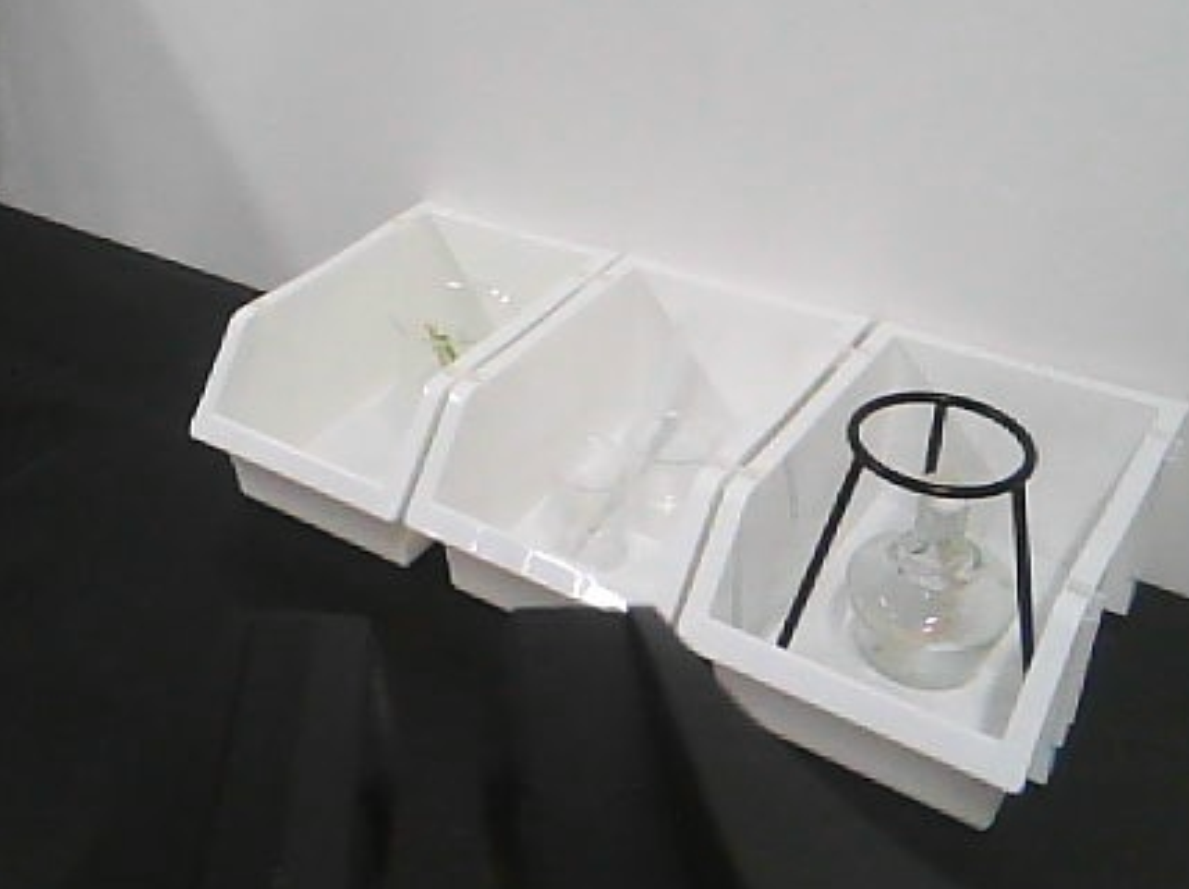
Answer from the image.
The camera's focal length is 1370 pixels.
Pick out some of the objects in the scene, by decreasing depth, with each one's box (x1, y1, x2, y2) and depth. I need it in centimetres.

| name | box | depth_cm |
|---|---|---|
| white plastic bin | [191, 205, 613, 565] | 86.2 |
| white plastic bin | [407, 260, 867, 618] | 81.8 |
| white plastic bin | [676, 327, 1186, 828] | 68.6 |
| clear glass flask | [845, 496, 1017, 690] | 66.0 |

